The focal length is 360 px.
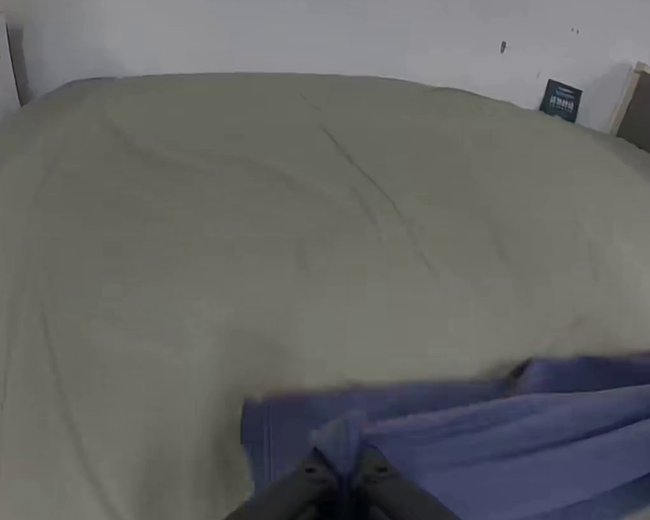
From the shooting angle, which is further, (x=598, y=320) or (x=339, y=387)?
(x=598, y=320)

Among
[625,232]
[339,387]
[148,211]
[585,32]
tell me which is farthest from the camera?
[585,32]

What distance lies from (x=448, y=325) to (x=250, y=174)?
29.1 cm

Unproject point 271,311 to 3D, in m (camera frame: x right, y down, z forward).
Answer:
(-0.041, 0.039, 0.274)

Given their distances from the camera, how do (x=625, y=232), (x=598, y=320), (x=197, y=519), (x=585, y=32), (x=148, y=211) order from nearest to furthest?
(x=197, y=519), (x=598, y=320), (x=148, y=211), (x=625, y=232), (x=585, y=32)

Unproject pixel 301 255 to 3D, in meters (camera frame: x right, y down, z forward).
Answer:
(-0.021, -0.004, 0.324)

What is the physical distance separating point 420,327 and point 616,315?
0.243 meters

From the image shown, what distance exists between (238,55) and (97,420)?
1081 millimetres

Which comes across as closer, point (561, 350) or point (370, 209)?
point (561, 350)

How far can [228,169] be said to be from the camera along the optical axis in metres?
0.437

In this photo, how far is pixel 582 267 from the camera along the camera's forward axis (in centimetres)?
36.0

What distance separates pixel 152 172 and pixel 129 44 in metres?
0.840

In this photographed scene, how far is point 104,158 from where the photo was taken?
460mm

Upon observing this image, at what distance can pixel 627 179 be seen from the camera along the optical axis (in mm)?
658

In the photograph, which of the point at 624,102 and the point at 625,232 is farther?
the point at 624,102

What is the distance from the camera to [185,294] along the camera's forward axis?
28.0cm

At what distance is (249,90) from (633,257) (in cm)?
80.0

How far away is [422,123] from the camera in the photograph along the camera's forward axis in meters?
0.662

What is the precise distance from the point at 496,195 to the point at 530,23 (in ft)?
3.148

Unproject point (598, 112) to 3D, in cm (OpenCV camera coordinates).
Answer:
(108.1, -63.3, 111.1)

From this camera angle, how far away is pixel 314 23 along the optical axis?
94.0 centimetres

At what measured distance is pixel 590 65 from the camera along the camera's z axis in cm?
99.3

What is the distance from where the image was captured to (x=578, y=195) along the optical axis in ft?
1.703
